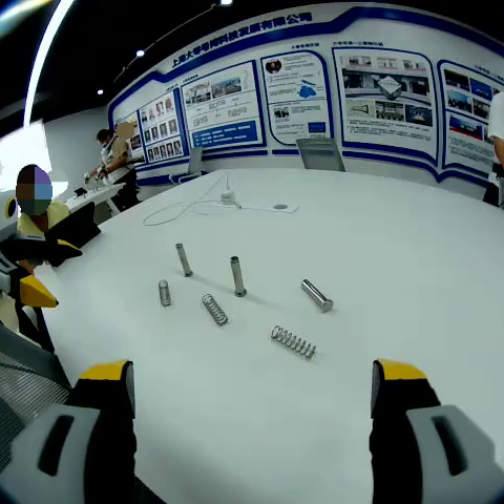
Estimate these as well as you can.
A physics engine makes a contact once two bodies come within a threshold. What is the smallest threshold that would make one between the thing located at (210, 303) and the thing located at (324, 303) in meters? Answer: 0.106
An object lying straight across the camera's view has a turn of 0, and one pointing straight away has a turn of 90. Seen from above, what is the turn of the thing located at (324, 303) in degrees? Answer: 65
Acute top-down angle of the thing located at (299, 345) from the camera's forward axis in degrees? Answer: 44
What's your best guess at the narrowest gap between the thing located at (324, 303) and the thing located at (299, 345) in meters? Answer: 0.047
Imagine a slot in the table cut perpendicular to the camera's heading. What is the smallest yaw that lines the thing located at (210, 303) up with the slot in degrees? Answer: 55
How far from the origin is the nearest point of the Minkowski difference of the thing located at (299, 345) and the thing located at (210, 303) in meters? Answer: 0.060
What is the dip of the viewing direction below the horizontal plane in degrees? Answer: 30
